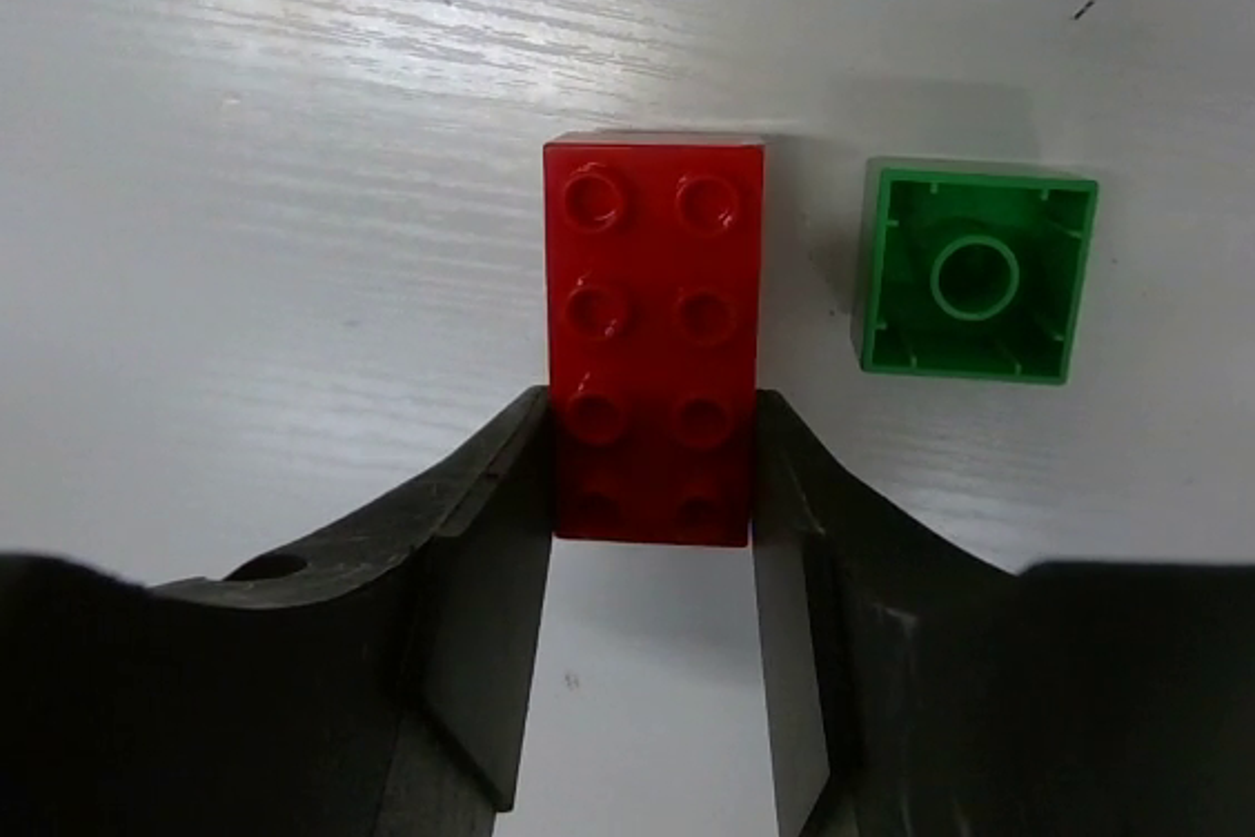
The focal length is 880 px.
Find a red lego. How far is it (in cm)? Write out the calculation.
Pixel: (650, 214)
Edges: (654, 136), (654, 542)
Apparent size = 542 - 136 = 406 px
Physical size ≈ 6.2 cm
Distance = focal length · physical size / apparent size = 880 · 6.2 / 406 = 13.4 cm
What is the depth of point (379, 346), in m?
0.163
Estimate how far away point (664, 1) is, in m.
0.143
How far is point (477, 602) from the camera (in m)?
0.090
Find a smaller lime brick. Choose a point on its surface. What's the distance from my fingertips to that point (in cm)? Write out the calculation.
Where the fingertips would meet: at (652, 411), depth ≈ 14.9 cm
Smaller lime brick: at (971, 248), depth ≈ 13.6 cm
Forward = object depth - fingertip depth = 13.6 - 14.9 = -1.3 cm
Right of the fingertips ≈ 5.0 cm
Down from the fingertips ≈ -2.7 cm
Straight-line distance = √(forward² + right² + down²) = √((-1.3)² + 5.0² + (-2.7)²) = 5.8 cm
